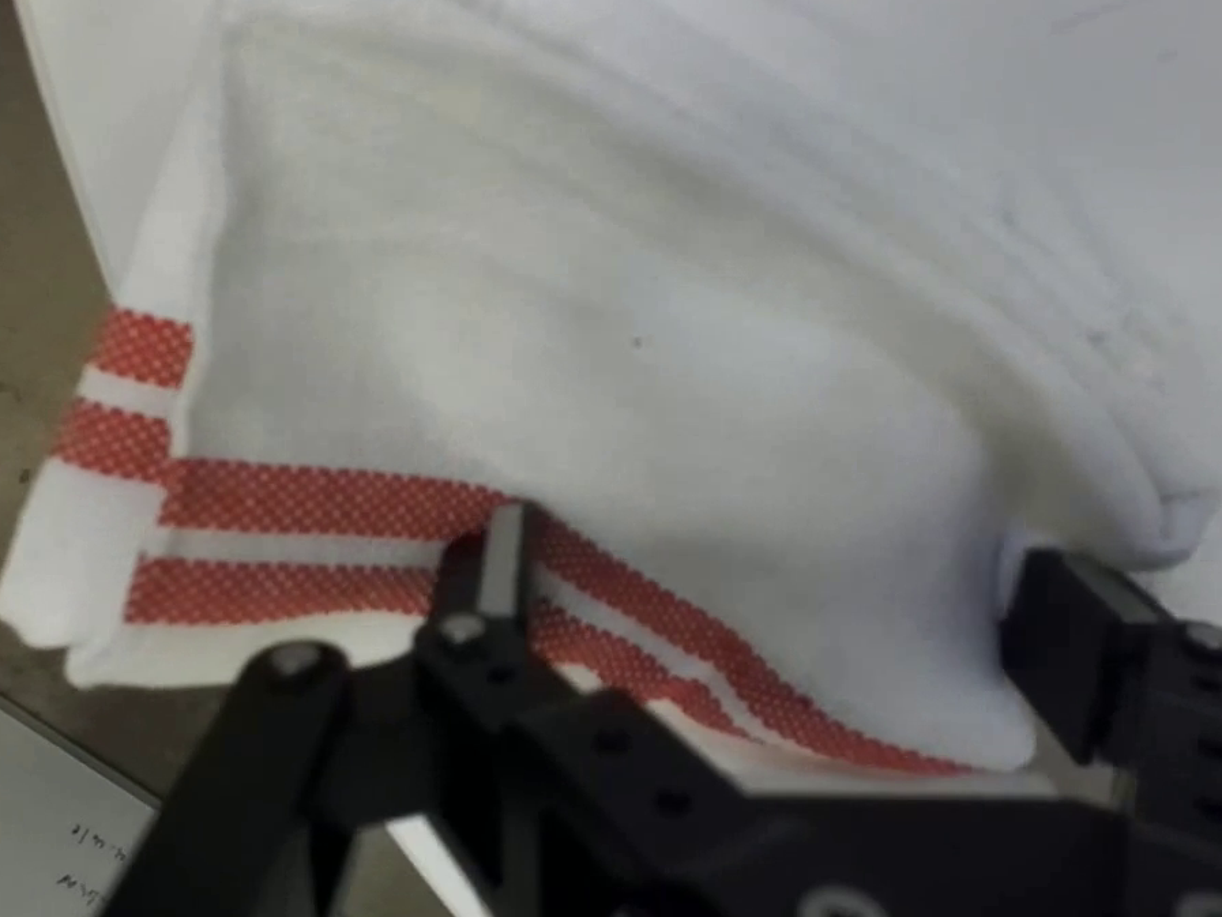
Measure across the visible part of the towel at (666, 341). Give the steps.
True size ~ 16.1 cm
Edge pixels: (120, 284), (1178, 396)
Size in the image = sqrt((1178 - 120)**2 + (396 - 284)**2) = 1064 px
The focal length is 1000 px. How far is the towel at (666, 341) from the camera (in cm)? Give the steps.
Distance = focal length * true size / size in the image = 1000 * 16.1 / 1064 = 15.1 cm
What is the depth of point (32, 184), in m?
1.013
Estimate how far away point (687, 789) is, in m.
0.089
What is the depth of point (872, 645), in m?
0.164
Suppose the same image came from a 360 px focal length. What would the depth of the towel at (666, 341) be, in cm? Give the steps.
Distance = focal length * true size / size in the image = 360 * 16.1 / 1064 = 5.4 cm
